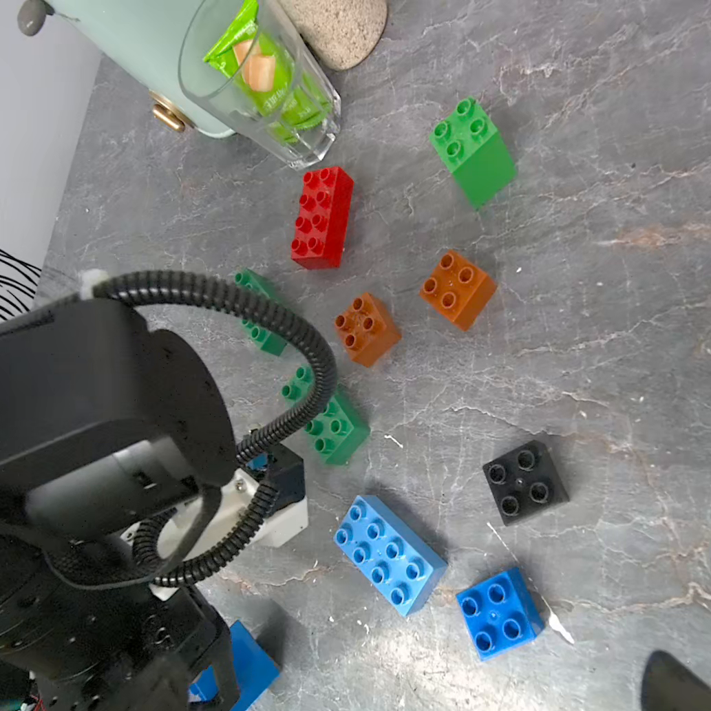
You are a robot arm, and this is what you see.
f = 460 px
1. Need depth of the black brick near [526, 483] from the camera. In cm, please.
Maybe 23.2cm.
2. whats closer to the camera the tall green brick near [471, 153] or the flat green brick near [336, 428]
That would be the tall green brick.
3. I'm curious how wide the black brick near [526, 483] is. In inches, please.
Best guess: 1.4in.
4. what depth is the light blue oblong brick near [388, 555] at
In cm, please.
The camera is 26.0cm from the light blue oblong brick near [388, 555].
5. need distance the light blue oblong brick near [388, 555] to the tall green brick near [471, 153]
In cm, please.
21.4cm or so.
